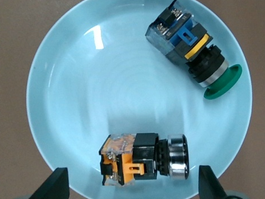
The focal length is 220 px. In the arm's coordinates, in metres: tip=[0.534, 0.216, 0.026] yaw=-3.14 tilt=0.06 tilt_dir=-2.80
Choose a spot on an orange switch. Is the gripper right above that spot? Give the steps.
Orange switch: pixel (135, 160)
Going straight down, the gripper lands at: (134, 170)
Error right in the image ≈ 0.001 m
Error up in the image ≈ 0.008 m
Image right, in the arm's axes = (cos(yaw), sin(yaw)) = (cos(-3.14), sin(-3.14)) = (-1.000, -0.002)
Image up, in the arm's axes = (-sin(yaw), cos(yaw)) = (0.002, -1.000)
Move = error right · image right + error up · image up = 0.001 · (-1.000, -0.002) + 0.008 · (0.002, -1.000) = (-0.001, -0.008) m
Goal = tip + move = (0.534, 0.216) + (-0.001, -0.008) = (0.533, 0.208) m
Distance to move = √((-0.001)² + (-0.008)²) = 0.008 m
Lined up (within 0.02 m)? 0.008 < 0.02, so yes
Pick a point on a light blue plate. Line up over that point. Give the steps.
Light blue plate: pixel (91, 91)
Going straight down, the gripper lands at: (134, 170)
Error right in the image ≈ -0.038 m
Error up in the image ≈ 0.058 m
Image right, in the arm's axes = (cos(yaw), sin(yaw)) = (cos(-3.14), sin(-3.14)) = (-1.000, -0.002)
Image up, in the arm's axes = (-sin(yaw), cos(yaw)) = (0.002, -1.000)
Move = error right · image right + error up · image up = -0.038 · (-1.000, -0.002) + 0.058 · (0.002, -1.000) = (0.038, -0.058) m
Goal = tip + move = (0.534, 0.216) + (0.038, -0.058) = (0.572, 0.158) m
Distance to move = √(0.038² + (-0.058)²) = 0.069 m
Lined up before moving (within 0.02 m)? 0.069 ≥ 0.02, so no
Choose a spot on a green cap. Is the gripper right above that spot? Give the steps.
Green cap: pixel (224, 83)
Going straight down, the gripper lands at: (134, 170)
Error right in the image ≈ 0.072 m
Error up in the image ≈ 0.065 m
Image right, in the arm's axes = (cos(yaw), sin(yaw)) = (cos(-3.14), sin(-3.14)) = (-1.000, -0.002)
Image up, in the arm's axes = (-sin(yaw), cos(yaw)) = (0.002, -1.000)
Move = error right · image right + error up · image up = 0.072 · (-1.000, -0.002) + 0.065 · (0.002, -1.000) = (-0.072, -0.065) m
Goal = tip + move = (0.534, 0.216) + (-0.072, -0.065) = (0.462, 0.151) m
Distance to move = √((-0.072)² + (-0.065)²) = 0.097 m
Lined up (within 0.02 m)? 0.097 ≥ 0.02, so no
